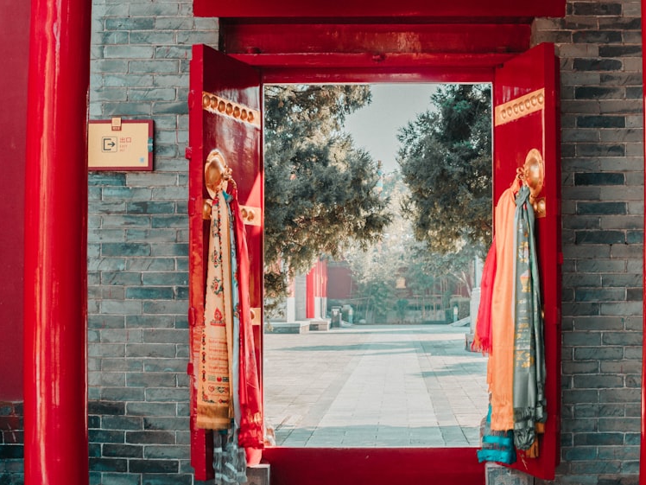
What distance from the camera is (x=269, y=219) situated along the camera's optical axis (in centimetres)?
918

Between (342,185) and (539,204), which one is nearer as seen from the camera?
(539,204)

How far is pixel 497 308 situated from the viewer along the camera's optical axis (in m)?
3.97

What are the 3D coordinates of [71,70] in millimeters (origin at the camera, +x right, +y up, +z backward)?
(-930, 635, -2670)

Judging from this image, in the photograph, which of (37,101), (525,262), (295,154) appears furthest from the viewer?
(295,154)

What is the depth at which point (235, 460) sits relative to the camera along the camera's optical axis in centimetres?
384

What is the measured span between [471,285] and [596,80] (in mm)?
28595

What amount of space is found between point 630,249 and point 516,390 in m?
1.11

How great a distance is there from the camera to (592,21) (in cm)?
418

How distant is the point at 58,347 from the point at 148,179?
1781 mm

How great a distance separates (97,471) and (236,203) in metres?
1.79

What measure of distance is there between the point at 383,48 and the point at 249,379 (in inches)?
84.6

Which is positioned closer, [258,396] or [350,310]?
[258,396]

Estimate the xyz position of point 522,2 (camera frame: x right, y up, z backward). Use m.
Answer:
(1.14, 1.37, -4.06)

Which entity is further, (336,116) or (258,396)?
(336,116)

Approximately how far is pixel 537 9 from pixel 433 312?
32.8m

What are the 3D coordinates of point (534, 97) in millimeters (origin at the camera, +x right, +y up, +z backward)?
(1160, 797, -3907)

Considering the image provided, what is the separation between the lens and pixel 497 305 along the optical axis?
397cm

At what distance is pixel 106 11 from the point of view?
4.32 metres

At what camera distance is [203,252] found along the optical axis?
3.77 metres

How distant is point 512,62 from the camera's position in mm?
4139

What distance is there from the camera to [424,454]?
14.6ft

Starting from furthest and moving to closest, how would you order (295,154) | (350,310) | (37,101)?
(350,310)
(295,154)
(37,101)
